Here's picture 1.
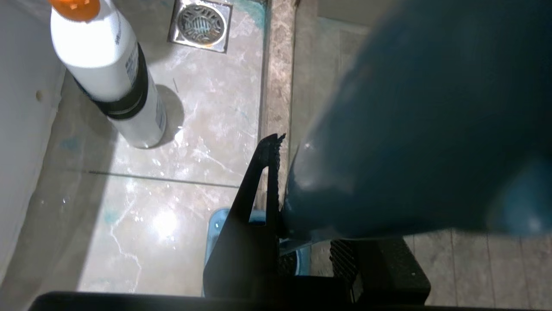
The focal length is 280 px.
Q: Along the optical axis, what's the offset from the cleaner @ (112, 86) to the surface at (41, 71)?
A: approx. 11.6 cm
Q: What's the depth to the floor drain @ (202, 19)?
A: approx. 47.8 cm
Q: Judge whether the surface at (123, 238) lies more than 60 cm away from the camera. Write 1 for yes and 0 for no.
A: 0
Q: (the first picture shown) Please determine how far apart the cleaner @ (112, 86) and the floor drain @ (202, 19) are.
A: approx. 28.1 cm
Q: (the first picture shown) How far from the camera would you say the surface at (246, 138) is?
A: approx. 45.2 cm
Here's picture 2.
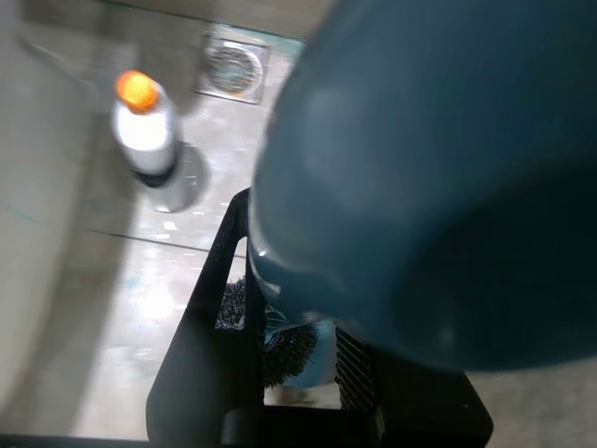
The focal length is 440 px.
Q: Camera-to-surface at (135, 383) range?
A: approx. 56.0 cm
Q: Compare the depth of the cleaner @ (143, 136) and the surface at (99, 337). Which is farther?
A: the surface at (99, 337)
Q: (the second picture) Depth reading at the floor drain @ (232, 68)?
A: approx. 66.3 cm
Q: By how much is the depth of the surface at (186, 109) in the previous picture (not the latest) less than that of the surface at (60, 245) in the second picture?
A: 12.6 cm
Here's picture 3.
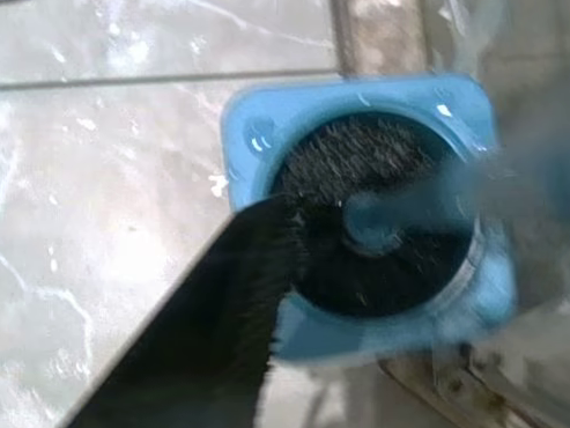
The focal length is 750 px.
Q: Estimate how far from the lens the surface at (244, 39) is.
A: approx. 44.6 cm
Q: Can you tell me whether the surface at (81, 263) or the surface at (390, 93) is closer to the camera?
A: the surface at (390, 93)
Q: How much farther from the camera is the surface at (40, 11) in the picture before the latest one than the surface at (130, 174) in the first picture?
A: 21.0 cm
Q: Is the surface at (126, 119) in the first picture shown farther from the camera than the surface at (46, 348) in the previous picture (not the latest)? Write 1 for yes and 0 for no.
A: 0
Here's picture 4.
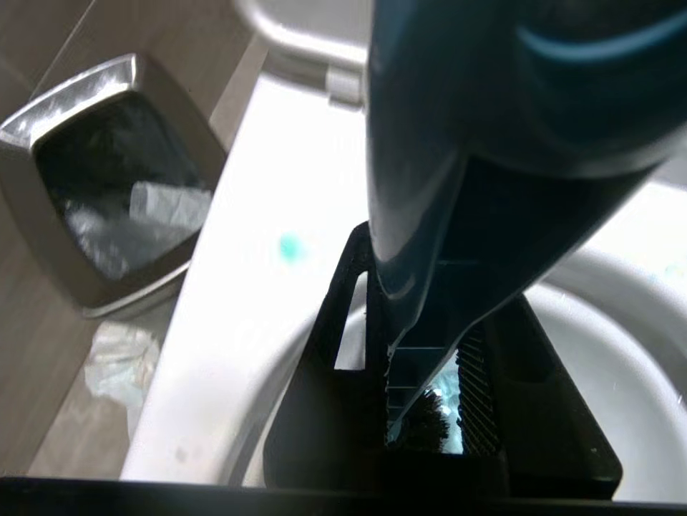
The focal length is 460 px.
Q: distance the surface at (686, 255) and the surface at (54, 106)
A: approx. 52.5 cm
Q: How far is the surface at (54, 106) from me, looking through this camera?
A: approx. 45.1 cm
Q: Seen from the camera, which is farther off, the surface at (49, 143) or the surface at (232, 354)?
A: the surface at (49, 143)
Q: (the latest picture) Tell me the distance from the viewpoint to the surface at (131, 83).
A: approx. 45.2 cm
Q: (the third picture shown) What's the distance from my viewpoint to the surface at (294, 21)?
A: approx. 44.7 cm
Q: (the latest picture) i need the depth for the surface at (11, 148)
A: approx. 43.9 cm
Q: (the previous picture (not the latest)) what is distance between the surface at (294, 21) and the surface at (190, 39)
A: approx. 6.0 cm
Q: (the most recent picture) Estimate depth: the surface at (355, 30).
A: approx. 21.9 cm
